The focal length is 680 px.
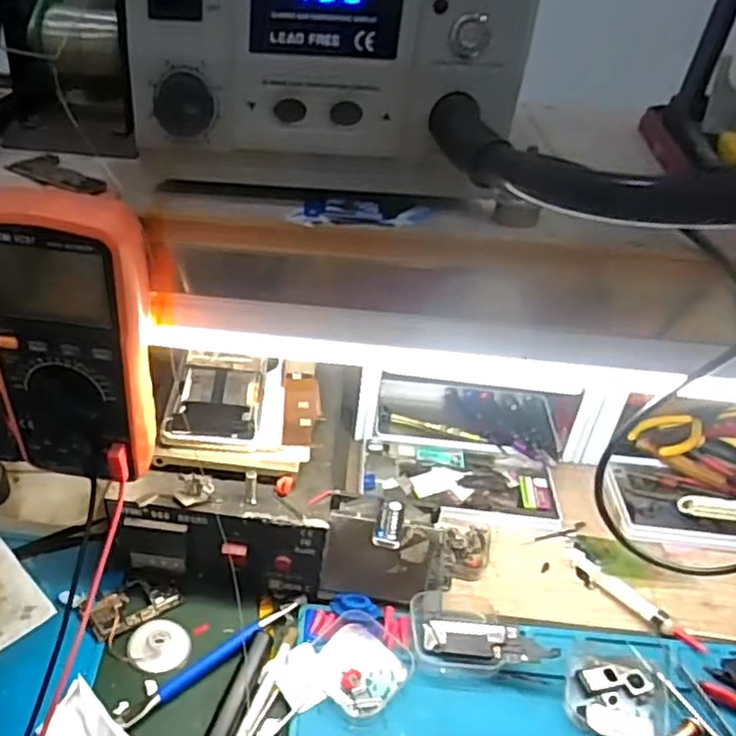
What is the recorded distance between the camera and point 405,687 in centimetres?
45.4

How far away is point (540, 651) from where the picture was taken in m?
0.47

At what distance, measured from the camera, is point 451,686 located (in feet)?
1.53

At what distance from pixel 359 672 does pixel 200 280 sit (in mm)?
287

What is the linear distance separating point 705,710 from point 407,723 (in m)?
0.20

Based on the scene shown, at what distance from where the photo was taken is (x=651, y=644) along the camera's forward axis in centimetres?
51.0

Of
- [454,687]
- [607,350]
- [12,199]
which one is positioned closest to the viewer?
[12,199]

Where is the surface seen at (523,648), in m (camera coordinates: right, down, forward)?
(0.104, 0.194, 0.471)

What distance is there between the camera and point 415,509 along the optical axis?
502 mm

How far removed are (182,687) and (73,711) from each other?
0.239 feet

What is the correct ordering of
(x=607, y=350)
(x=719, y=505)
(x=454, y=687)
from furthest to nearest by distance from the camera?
(x=719, y=505) > (x=454, y=687) > (x=607, y=350)

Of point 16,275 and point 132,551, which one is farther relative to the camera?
point 132,551

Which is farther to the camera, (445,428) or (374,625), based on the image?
(445,428)

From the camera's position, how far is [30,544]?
50.6cm

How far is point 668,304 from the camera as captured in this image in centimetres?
39.5

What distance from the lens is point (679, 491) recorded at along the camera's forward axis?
670 millimetres

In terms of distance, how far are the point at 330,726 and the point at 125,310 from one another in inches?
11.73

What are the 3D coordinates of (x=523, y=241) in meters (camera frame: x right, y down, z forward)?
(0.080, -0.065, 0.393)

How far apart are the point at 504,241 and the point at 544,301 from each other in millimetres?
43

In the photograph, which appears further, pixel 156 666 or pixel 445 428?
pixel 445 428

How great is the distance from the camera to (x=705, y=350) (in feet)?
1.25

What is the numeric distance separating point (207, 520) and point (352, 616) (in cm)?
12.6

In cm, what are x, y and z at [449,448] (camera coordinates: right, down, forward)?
(7.6, 8.3, 68.7)
